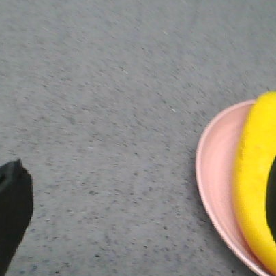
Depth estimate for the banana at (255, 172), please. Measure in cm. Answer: 26.2
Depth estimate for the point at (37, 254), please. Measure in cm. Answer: 25.3
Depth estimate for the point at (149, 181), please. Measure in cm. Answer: 29.7
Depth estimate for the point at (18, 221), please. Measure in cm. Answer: 9.4
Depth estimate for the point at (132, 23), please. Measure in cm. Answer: 45.2
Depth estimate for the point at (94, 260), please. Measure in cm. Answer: 25.3
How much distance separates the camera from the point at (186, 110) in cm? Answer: 35.6
